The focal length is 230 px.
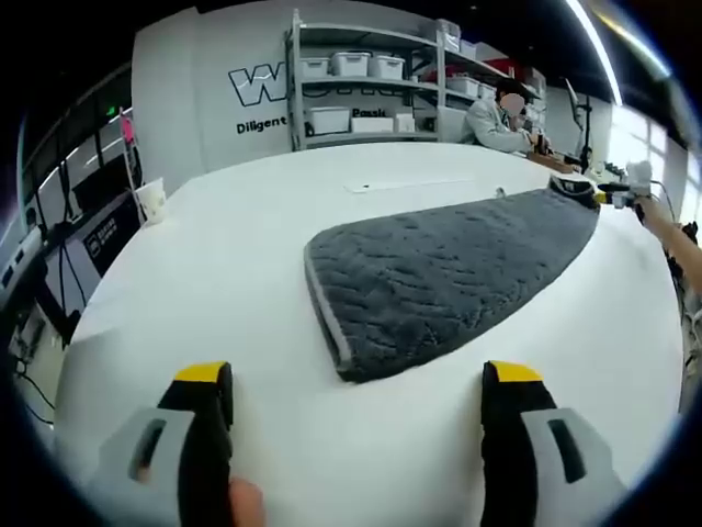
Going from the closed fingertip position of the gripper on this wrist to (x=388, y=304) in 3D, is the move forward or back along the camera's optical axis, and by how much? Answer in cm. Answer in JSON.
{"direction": "forward", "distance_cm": 2.1}

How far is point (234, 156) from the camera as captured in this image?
1.958m

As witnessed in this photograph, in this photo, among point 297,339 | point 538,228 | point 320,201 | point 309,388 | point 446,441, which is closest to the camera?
point 446,441

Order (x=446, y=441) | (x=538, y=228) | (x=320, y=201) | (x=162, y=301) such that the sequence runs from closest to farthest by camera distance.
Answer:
(x=446, y=441) → (x=162, y=301) → (x=538, y=228) → (x=320, y=201)

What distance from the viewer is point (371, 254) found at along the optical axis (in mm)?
195

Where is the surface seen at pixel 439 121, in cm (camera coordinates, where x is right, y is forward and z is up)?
(60.8, 138.8, 104.6)

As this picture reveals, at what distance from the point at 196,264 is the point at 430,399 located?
255 mm

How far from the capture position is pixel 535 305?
149 millimetres

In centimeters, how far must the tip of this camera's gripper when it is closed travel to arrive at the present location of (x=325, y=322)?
3.1

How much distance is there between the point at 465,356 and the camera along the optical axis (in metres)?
0.124

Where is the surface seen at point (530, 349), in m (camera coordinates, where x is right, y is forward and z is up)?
(0.120, 0.118, -0.058)

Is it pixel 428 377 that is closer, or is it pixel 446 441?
pixel 446 441

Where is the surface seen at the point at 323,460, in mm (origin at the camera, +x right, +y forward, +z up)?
(-16, 80, -93)

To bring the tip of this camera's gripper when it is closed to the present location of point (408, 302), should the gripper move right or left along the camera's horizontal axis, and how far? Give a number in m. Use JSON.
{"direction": "right", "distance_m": 0.036}

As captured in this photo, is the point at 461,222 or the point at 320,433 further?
the point at 461,222

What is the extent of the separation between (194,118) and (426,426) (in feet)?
8.420

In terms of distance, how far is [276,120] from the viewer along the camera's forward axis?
1.971m

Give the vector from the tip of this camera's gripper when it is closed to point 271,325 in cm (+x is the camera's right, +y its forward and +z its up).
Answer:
(-5.6, 2.6, 0.8)

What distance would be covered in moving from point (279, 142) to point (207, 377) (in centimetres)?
253.4

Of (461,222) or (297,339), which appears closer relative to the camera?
(297,339)

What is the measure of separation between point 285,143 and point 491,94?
2.775 m

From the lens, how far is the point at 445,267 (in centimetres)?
17.4

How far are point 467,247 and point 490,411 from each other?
0.159 metres

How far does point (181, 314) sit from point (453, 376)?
21.2cm

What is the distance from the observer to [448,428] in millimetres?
89

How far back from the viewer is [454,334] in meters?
0.125

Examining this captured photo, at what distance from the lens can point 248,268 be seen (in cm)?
20.6
